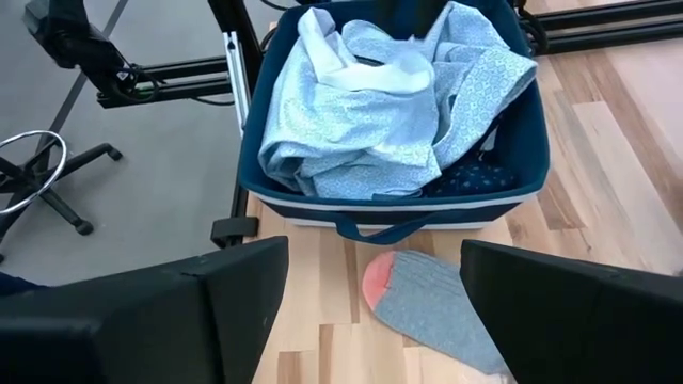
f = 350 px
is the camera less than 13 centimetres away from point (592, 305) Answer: Yes
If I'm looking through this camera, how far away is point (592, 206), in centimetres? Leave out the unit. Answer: 40
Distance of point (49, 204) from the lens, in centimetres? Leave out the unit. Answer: 149
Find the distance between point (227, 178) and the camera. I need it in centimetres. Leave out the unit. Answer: 154
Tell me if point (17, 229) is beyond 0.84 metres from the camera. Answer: Yes
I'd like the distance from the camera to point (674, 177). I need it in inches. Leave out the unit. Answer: 16
